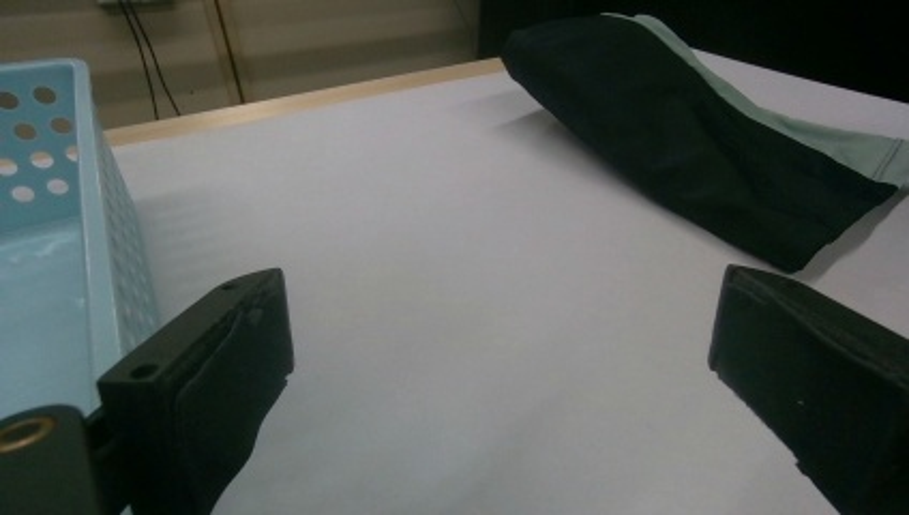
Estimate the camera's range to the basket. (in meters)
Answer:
about 0.215 metres
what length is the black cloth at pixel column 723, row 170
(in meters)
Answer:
about 0.247 metres
